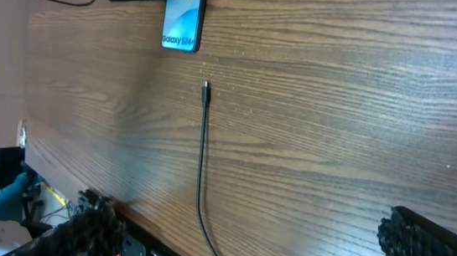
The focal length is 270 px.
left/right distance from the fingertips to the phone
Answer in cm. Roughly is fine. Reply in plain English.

Looks like 10 cm left.

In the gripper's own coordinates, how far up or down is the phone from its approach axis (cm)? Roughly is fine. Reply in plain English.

Estimate: 6 cm up.

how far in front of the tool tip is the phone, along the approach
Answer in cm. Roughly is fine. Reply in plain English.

32 cm more.

